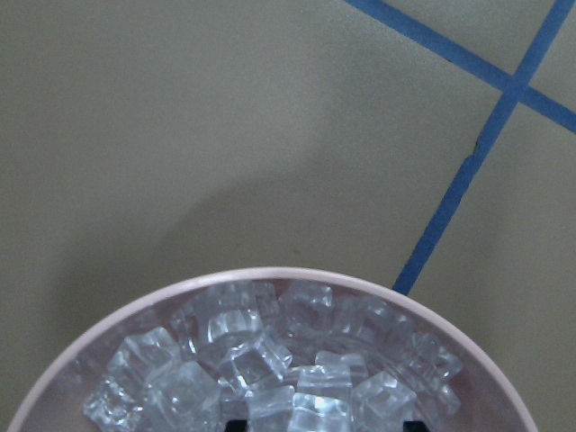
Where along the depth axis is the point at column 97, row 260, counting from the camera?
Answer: 23.3 centimeters.
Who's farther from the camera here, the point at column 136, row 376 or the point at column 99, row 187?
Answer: The point at column 99, row 187.
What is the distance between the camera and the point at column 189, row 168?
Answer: 23.1 centimeters.
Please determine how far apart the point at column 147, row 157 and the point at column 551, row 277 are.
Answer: 24.0 centimeters.
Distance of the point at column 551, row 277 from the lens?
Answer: 23.9 centimeters.
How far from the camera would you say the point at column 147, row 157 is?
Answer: 23.1 centimeters.
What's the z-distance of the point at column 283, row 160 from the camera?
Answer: 23.2 centimeters.
